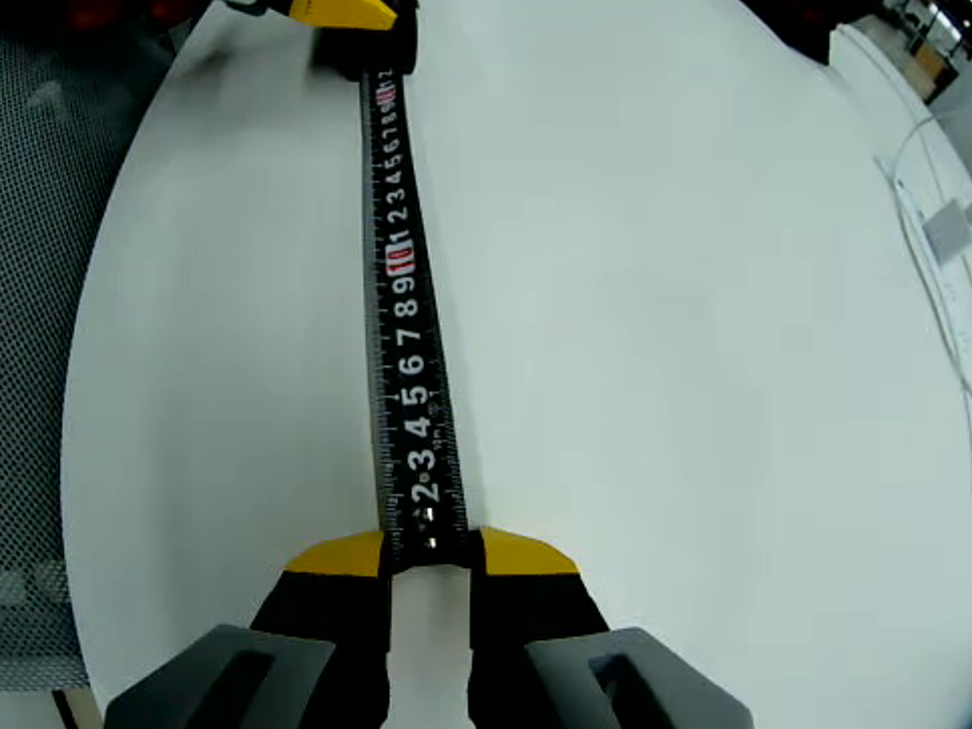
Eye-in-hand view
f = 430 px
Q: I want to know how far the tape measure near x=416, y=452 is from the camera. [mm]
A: 115 millimeters
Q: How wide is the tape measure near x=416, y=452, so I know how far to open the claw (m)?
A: 0.022 meters
